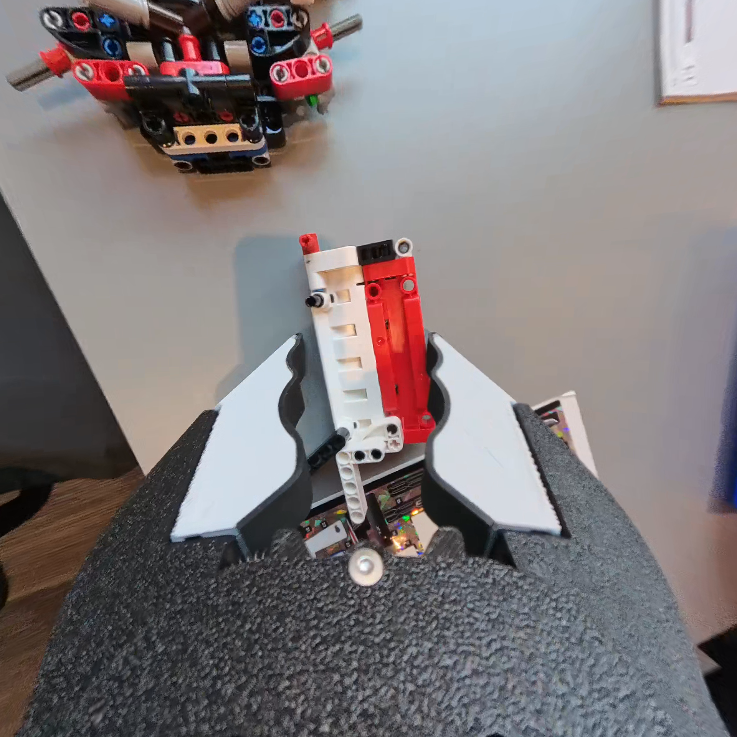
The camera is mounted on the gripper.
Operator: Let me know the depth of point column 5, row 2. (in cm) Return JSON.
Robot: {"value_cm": 11.9}
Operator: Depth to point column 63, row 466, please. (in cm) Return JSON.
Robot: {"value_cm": 22.1}
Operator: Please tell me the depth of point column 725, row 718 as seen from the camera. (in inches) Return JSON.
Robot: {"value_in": 8.1}
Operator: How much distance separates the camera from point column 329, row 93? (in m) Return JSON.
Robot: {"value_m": 0.133}
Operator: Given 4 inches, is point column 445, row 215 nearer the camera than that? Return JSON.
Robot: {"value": false}
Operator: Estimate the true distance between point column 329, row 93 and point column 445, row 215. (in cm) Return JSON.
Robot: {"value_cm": 7.3}
